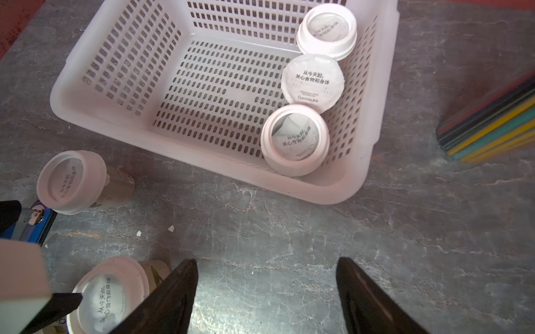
What's the planar correction from the current tool axis to the small white-lidded yogurt cup seen at (x=327, y=27) in cm? Digits only. Positive means right and down.
=> 7.9, -12.6
Which way is the pale perforated plastic basket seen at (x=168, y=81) from the fingertips, left or right, and how far in cm? Digits only. Count right as positive.
=> -17.0
What's the forward offset of the pale perforated plastic basket from the fingertips along the tool axis in cm? Digits only.
=> 28.8
Give the along-axis distance from the fingertip plane to the small white-lidded yogurt cup seen at (x=327, y=27). I need it in cm. Digits only.
=> 22.4
